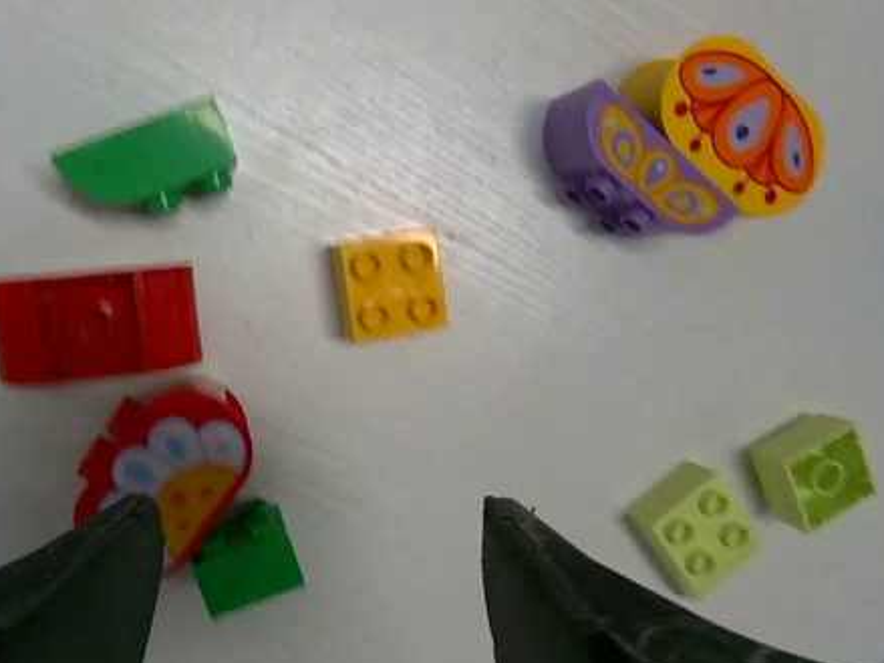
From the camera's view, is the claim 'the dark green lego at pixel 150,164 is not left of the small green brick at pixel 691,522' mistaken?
yes
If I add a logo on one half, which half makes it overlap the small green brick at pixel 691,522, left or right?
right
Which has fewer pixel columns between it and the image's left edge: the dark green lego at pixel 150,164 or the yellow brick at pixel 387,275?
the dark green lego
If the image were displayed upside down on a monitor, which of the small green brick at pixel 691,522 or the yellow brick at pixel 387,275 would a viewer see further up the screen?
the small green brick
